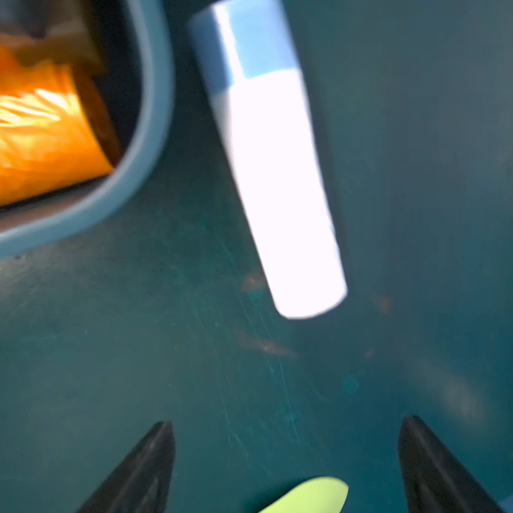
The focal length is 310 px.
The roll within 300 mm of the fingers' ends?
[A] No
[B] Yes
[B]
